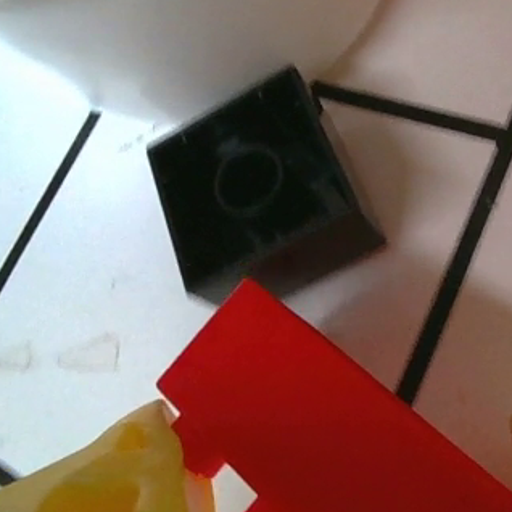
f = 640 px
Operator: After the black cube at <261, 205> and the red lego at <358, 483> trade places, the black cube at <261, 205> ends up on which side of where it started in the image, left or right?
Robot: Right
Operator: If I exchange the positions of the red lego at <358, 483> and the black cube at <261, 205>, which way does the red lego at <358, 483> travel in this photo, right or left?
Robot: Left
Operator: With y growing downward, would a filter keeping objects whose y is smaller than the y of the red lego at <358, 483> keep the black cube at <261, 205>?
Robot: Yes
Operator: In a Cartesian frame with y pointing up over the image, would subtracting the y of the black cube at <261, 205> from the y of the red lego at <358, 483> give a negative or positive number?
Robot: Negative
